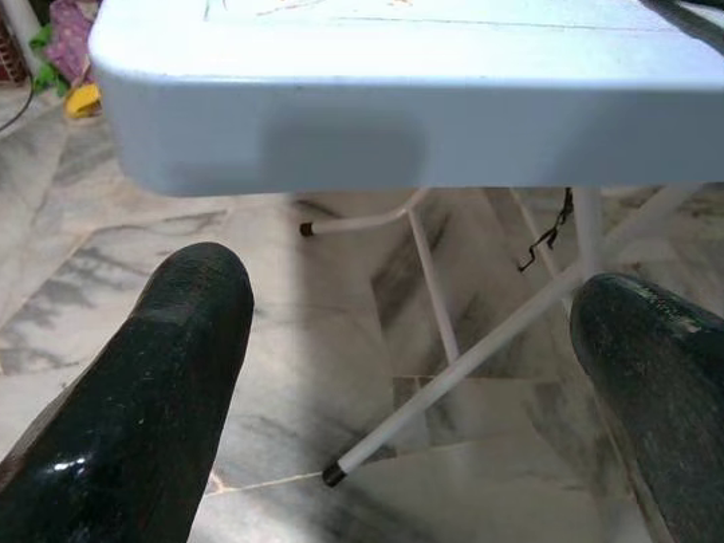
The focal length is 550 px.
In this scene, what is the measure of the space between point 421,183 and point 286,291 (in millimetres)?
849

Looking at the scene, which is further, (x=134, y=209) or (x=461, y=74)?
(x=134, y=209)

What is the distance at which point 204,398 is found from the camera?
7.7cm

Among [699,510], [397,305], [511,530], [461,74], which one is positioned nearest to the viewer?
[699,510]

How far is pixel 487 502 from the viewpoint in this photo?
0.814 meters

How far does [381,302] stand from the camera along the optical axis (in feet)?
3.316

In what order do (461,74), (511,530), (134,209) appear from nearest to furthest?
(461,74), (511,530), (134,209)

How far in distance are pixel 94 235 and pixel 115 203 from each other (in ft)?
0.303

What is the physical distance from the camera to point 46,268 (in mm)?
1018

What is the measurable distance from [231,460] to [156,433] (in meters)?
0.819

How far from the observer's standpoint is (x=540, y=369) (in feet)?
3.115

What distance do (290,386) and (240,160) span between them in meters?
0.768

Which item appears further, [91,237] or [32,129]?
[32,129]

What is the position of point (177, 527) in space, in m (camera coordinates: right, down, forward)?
(-0.024, 0.033, 0.071)

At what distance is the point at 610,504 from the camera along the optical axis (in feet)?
2.697

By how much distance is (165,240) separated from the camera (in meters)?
1.076

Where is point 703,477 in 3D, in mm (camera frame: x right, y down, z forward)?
(42, 26, 65)

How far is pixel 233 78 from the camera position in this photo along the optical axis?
14.9 cm

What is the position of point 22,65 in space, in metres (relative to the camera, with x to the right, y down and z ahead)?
(-0.829, -0.505, 1.348)

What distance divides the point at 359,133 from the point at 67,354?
0.910 metres

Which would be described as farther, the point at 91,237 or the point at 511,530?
the point at 91,237

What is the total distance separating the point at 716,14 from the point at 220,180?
19.2 cm

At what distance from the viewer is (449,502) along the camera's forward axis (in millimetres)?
809
